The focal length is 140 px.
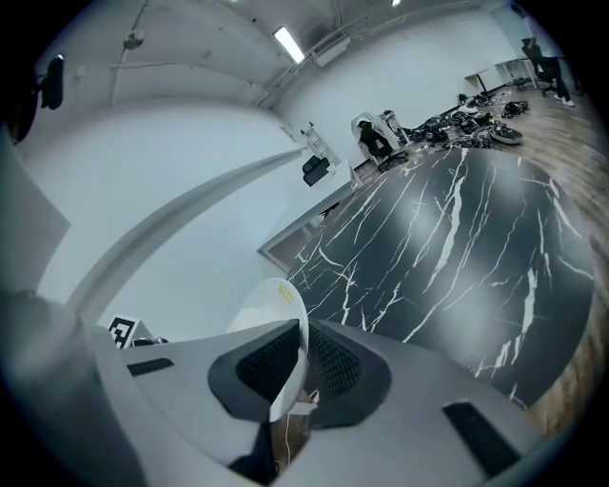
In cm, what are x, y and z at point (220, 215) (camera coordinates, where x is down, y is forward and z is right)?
(-26.6, 115.6, -75.7)

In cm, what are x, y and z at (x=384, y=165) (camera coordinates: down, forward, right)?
(-155.4, 239.6, 154.8)

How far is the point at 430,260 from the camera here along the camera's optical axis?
7.60 inches

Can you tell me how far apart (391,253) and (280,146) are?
2.873 m

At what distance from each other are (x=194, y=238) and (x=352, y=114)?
4364 mm

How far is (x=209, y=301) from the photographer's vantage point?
82.9 centimetres

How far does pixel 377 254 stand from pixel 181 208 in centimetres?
131.5

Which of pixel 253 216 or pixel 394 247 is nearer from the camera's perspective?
pixel 394 247

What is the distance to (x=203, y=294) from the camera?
81.5cm

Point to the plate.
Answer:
(276,310)

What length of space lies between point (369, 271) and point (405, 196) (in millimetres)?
254

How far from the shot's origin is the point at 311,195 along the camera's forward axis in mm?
1233

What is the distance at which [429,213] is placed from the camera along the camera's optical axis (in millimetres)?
250

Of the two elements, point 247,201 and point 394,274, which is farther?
point 247,201

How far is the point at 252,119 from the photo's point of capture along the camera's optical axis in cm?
210.9

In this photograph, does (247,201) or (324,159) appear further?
(324,159)

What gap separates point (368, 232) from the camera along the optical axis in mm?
371

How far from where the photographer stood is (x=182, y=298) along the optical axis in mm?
708
